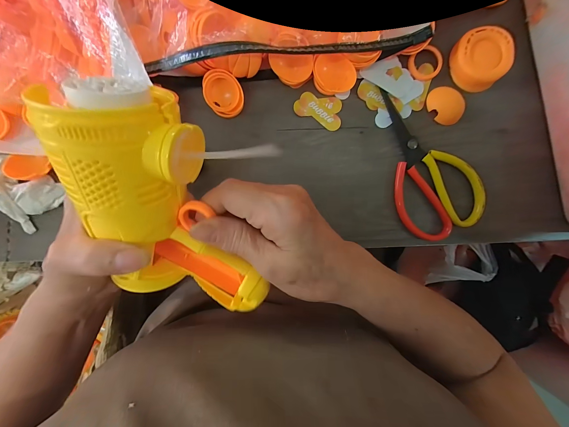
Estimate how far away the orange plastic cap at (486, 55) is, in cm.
25.9
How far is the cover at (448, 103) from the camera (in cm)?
26.6
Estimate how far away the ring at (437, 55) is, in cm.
26.3
